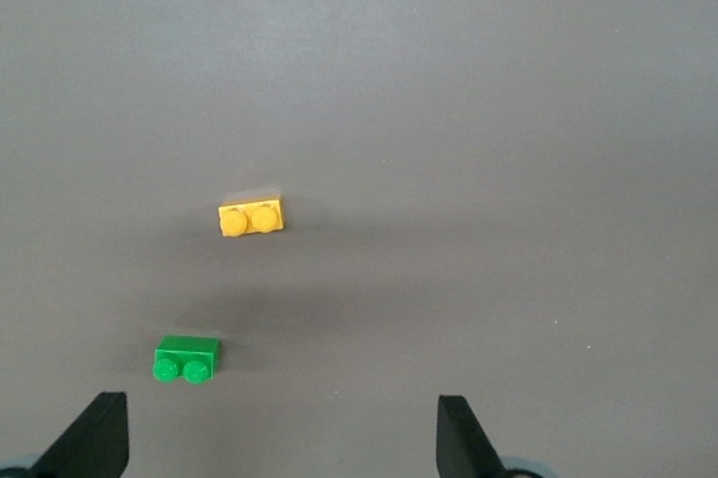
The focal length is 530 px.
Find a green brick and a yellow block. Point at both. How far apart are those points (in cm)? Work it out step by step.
Green brick: pixel (188, 358), depth ≈ 56.0 cm
Yellow block: pixel (258, 215), depth ≈ 52.9 cm
Offset in the image plane ≈ 17.1 cm
Depth offset = 56.0 - 52.9 = 3.1 cm
Total distance = sqrt(offset in the image plane^2 + depth offset^2) = sqrt(17.1^2 + 3.1^2) = 17.4 cm
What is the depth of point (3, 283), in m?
0.577
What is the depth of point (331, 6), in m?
0.537
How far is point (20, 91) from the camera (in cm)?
54.1
